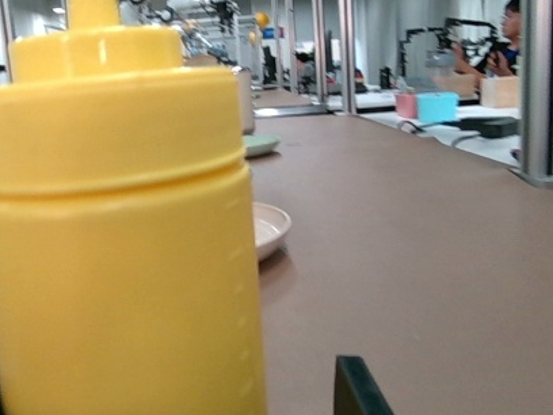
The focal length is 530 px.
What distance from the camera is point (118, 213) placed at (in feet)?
0.302

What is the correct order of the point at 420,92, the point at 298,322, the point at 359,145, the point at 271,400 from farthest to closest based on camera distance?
the point at 420,92, the point at 359,145, the point at 298,322, the point at 271,400

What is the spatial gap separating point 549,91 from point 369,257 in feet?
1.269

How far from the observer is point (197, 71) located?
99mm

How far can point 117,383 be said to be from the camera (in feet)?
0.331

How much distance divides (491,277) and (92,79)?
1.232 feet

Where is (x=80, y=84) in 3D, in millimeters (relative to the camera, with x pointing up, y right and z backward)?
(21, -34, -86)

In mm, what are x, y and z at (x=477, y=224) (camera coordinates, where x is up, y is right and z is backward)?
(-15, 192, -528)

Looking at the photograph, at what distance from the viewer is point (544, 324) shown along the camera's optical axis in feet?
1.085

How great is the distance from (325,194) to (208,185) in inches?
23.49

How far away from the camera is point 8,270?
0.317ft

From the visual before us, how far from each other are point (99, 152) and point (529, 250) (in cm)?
43.7

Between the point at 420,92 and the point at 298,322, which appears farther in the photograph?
the point at 420,92

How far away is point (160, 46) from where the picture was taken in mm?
99

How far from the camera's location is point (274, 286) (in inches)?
15.95

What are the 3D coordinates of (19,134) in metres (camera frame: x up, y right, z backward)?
(0.013, -0.046, -0.088)

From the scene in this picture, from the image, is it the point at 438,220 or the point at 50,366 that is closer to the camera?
the point at 50,366

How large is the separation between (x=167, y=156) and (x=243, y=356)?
0.049m

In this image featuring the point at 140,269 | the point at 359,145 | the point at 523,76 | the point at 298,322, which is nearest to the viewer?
the point at 140,269

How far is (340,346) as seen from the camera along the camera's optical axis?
31.6 centimetres

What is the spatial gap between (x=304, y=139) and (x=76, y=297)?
1.185 meters

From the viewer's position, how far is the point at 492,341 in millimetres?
315

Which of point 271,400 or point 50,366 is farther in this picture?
point 271,400
